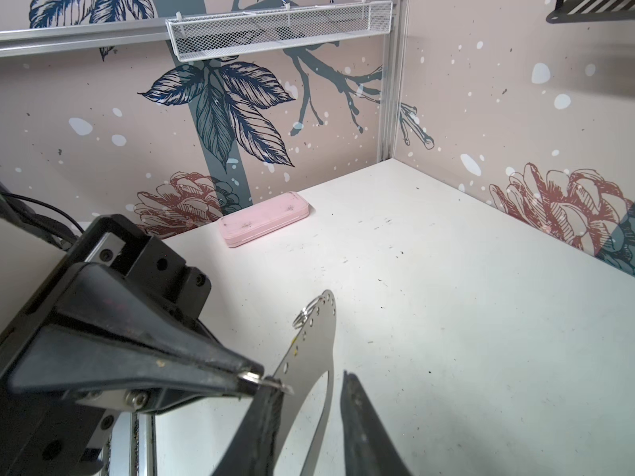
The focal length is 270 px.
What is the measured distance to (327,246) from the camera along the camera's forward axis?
545mm

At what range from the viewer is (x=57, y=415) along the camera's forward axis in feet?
0.34

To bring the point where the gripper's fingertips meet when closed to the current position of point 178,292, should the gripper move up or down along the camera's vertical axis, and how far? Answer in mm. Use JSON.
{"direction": "up", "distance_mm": 19}

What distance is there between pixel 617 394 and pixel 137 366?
1.575 feet

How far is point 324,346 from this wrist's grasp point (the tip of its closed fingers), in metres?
0.05

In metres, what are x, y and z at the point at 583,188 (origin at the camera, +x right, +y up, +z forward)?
(0.476, 0.083, 0.492)

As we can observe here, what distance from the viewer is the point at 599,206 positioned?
1.574 ft

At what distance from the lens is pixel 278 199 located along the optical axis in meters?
0.65

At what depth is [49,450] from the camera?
107 mm

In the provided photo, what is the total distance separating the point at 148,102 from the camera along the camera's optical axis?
1.744 feet

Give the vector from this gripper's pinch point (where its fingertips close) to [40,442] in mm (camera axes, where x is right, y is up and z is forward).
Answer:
(-101, -23, 4)

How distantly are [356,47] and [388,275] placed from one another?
1.842 ft

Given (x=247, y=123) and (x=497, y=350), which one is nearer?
(x=497, y=350)

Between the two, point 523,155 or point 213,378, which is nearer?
point 213,378

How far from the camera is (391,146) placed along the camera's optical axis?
33.91 inches

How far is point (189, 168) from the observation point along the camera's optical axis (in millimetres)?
627

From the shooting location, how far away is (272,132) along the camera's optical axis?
2.246 feet

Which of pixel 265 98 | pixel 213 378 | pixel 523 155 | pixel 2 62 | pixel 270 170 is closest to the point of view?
pixel 213 378

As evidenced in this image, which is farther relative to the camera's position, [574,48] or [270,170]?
[270,170]

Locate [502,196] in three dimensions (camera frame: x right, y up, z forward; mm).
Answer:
(418, 87, 617)

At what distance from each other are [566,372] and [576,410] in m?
0.04

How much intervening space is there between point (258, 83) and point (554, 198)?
659 mm

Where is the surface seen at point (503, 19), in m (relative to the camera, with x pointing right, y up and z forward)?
(0.351, 0.388, 0.510)

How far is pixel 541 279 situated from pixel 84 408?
0.57 meters

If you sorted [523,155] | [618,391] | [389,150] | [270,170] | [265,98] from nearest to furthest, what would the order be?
[618,391] → [523,155] → [265,98] → [270,170] → [389,150]

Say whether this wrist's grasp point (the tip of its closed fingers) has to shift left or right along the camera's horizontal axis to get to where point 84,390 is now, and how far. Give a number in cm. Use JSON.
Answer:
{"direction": "left", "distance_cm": 7.7}

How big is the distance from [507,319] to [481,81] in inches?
18.51
